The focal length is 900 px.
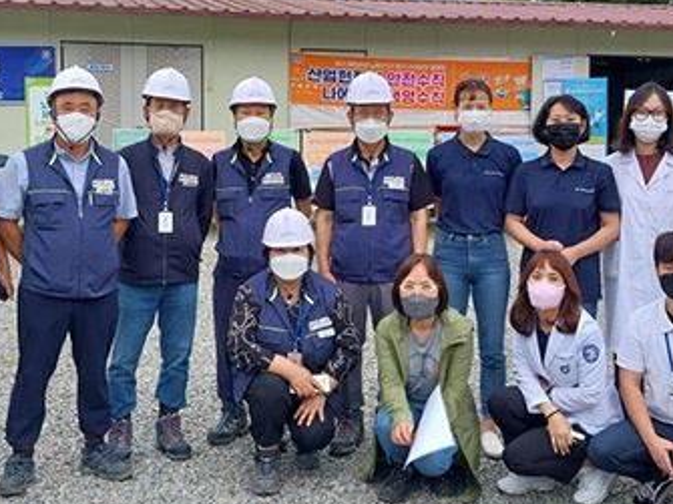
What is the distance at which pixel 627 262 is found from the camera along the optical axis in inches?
162

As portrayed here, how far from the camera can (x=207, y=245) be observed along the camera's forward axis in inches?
402

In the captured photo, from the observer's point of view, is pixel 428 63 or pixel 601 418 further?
pixel 428 63

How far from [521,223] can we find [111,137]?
7.51 meters

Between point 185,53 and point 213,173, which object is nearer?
point 213,173

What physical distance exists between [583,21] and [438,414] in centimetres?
922

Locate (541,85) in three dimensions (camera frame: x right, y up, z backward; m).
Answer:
(2.69, 2.19, -11.79)

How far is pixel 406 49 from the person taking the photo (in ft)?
37.7

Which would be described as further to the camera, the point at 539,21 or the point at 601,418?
the point at 539,21

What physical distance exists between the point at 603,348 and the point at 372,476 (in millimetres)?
1076

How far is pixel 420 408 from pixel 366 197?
3.19 ft

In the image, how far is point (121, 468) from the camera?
3756 millimetres

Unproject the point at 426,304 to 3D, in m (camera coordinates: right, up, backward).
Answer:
(0.36, -0.21, -3.60)

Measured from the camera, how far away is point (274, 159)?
415 centimetres

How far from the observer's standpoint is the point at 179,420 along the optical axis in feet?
13.8

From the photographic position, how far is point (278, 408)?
367 cm

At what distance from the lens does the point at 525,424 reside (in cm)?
369

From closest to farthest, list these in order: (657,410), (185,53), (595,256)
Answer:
(657,410) < (595,256) < (185,53)

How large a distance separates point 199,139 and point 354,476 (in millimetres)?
7022

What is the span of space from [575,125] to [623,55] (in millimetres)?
8904

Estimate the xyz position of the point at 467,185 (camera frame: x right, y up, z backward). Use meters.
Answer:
(0.60, 0.30, -4.12)

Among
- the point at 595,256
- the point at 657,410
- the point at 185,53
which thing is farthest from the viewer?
the point at 185,53

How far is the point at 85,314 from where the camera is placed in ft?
11.9
